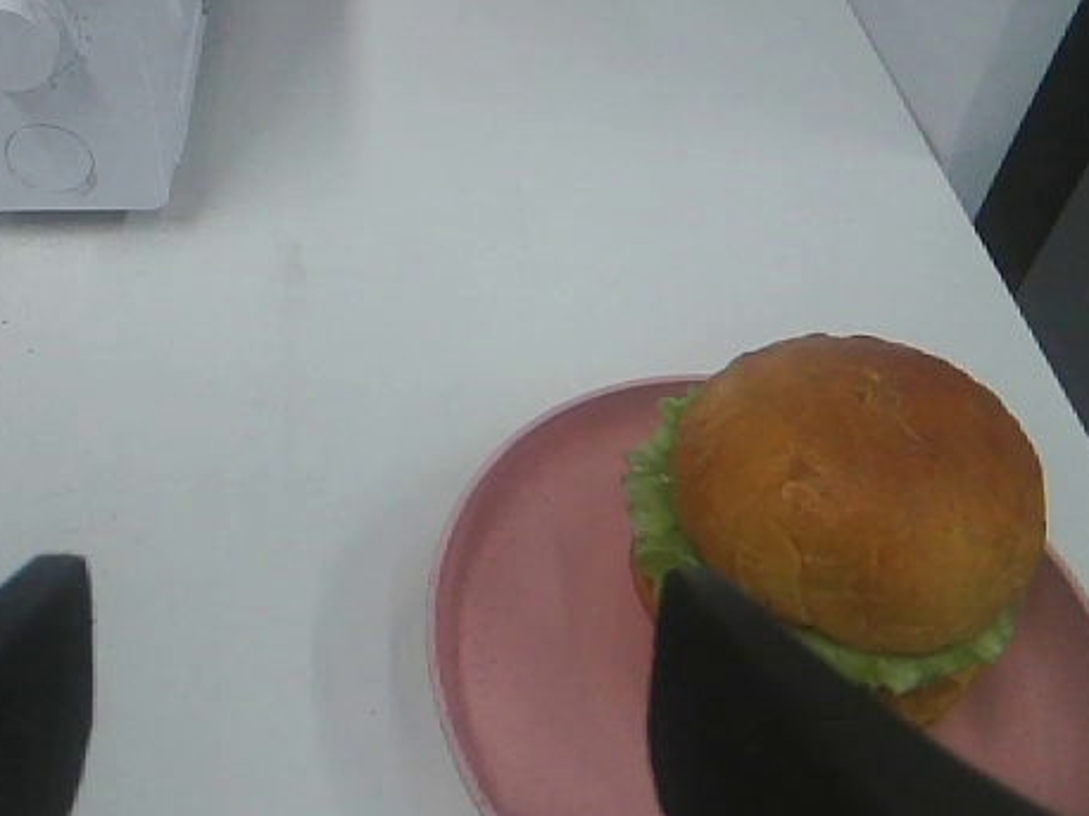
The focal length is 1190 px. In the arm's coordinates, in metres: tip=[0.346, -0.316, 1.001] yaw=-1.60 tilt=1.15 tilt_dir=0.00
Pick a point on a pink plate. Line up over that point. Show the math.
Pink plate: at (536, 638)
Going straight down, the gripper lands: below the image
Error right in the image ≈ 0.037 m
Error up in the image ≈ 0.127 m
Image right, in the arm's axes = (cos(yaw), sin(yaw)) = (cos(-1.60), sin(-1.60)) = (-0.029, -1.000)
Image up, in the arm's axes = (-sin(yaw), cos(yaw)) = (1.000, -0.029)
Move = error right · image right + error up · image up = 0.037 · (-0.029, -1.000) + 0.127 · (1.000, -0.029) = (0.126, -0.041) m
New position = tip + move = (0.346, -0.316) + (0.126, -0.041) = (0.472, -0.357) m
Distance to move = √(0.126² + (-0.041)²) = 0.133 m
Lined up before moving (within 0.02 m)? 0.133 ≥ 0.02, so no
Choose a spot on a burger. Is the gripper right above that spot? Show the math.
Burger: at (847, 484)
Going straight down, the gripper lands: below the image
Error right in the image ≈ 0.111 m
Error up in the image ≈ 0.122 m
Image right, in the arm's axes = (cos(yaw), sin(yaw)) = (cos(-1.60), sin(-1.60)) = (-0.029, -1.000)
Image up, in the arm's axes = (-sin(yaw), cos(yaw)) = (1.000, -0.029)
Move = error right · image right + error up · image up = 0.111 · (-0.029, -1.000) + 0.122 · (1.000, -0.029) = (0.119, -0.115) m
New position = tip + move = (0.346, -0.316) + (0.119, -0.115) = (0.465, -0.431) m
Distance to move = √(0.119² + (-0.115)²) = 0.165 m
Lined up (within 0.02 m)? 0.165 ≥ 0.02, so no
